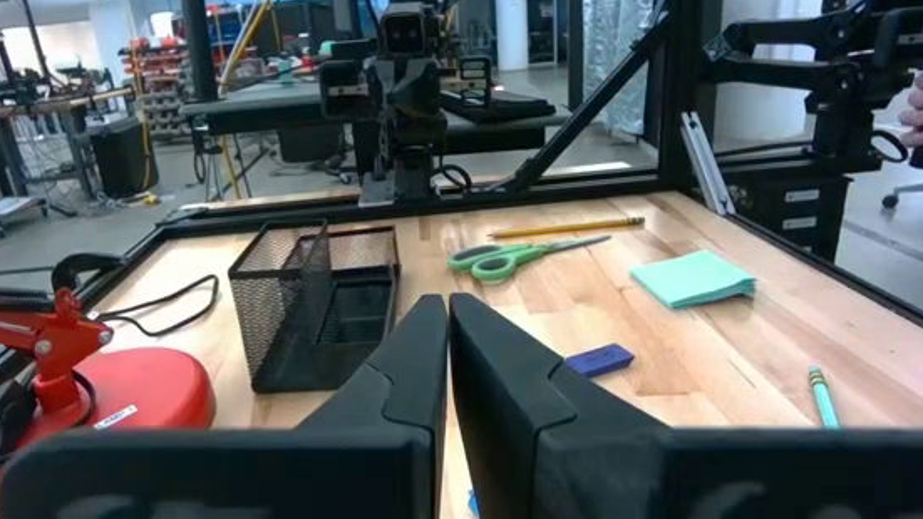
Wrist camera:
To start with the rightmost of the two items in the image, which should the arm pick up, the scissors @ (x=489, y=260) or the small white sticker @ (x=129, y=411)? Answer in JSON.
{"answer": "the scissors"}
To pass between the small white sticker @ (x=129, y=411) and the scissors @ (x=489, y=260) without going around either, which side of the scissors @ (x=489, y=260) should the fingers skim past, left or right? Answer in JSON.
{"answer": "left"}
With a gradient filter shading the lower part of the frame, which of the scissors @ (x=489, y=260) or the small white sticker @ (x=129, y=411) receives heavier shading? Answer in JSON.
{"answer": "the small white sticker"}
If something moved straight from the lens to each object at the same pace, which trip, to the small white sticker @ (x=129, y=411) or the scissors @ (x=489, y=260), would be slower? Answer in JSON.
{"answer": "the scissors"}
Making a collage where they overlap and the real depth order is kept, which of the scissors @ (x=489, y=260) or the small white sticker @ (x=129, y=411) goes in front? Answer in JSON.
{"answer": "the small white sticker"}
